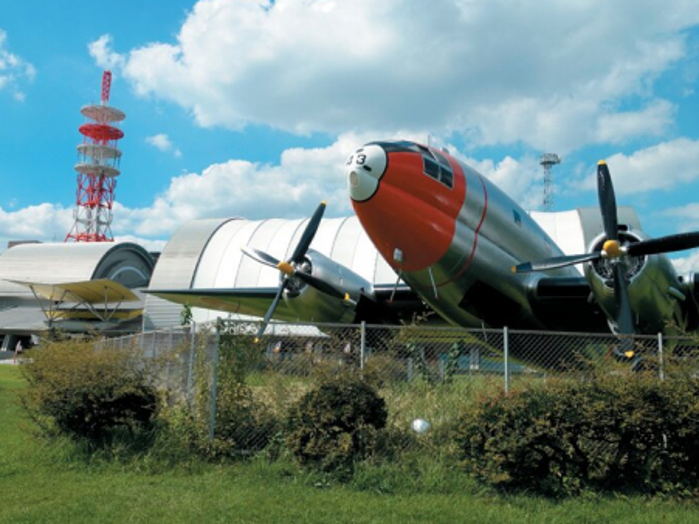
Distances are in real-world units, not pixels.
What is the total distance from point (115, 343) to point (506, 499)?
1074cm

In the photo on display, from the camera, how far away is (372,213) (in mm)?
13593

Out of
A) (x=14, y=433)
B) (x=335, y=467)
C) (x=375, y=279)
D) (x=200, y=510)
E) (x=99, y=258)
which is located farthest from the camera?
(x=99, y=258)

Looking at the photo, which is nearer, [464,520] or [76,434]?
[464,520]

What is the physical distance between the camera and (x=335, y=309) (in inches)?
745

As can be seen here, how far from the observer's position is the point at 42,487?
833 centimetres

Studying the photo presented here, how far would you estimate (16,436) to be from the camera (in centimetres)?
1209

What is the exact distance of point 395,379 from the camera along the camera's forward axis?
10.5 meters

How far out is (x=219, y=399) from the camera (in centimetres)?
1004

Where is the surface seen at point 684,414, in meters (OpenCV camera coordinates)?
(4.09, 1.87, 8.36)

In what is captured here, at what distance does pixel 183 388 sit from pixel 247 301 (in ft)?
31.7

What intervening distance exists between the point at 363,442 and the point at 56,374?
523 cm

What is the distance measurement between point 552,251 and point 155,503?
41.6 feet

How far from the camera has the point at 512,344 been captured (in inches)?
625

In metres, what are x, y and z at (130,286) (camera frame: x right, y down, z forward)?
(-25.39, 2.80, 74.80)

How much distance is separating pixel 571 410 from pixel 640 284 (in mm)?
5978

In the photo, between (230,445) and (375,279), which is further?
(375,279)

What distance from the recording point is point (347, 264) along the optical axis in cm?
4592

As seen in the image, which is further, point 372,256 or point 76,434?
point 372,256

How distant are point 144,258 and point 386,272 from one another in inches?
1656

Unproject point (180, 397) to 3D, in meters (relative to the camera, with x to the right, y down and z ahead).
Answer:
(-2.91, 2.33, 11.20)

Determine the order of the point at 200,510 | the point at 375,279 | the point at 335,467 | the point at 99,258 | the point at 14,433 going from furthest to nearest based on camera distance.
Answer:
the point at 99,258
the point at 375,279
the point at 14,433
the point at 335,467
the point at 200,510

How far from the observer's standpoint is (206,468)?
30.2 ft
